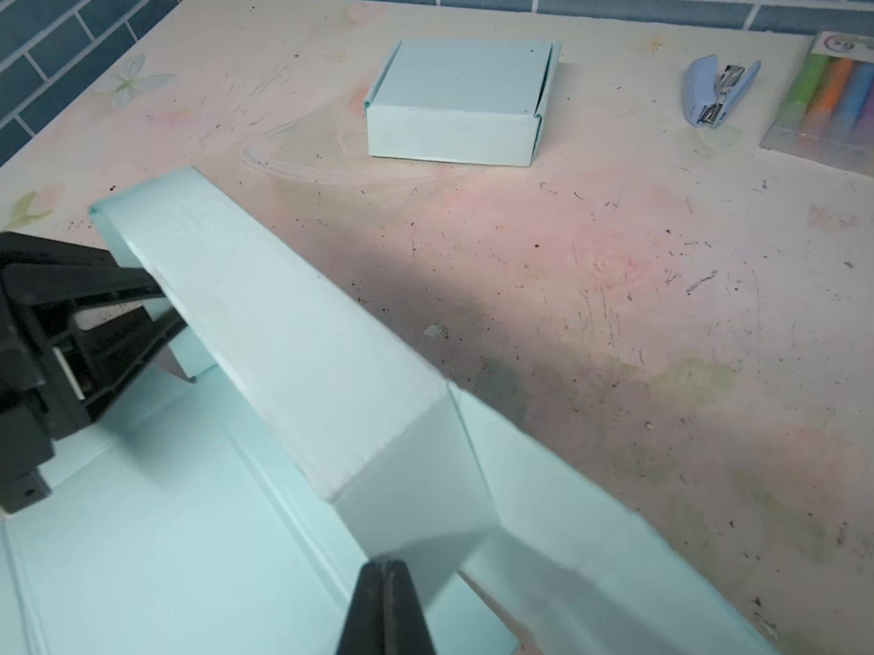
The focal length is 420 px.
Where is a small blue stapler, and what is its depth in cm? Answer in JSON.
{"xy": [713, 92], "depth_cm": 34.5}
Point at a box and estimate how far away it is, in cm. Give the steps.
Pixel: (457, 98)
Endpoints: (367, 95), (547, 103)
Size in the image = sqrt((547 - 367)**2 + (103 - 95)**2) = 180 px
True size ~ 15.6 cm
Depth = focal length * true size / size in the image = 420 * 15.6 / 180 = 36.4 cm
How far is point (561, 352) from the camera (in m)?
0.287
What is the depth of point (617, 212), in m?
0.333
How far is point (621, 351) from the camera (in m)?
0.280
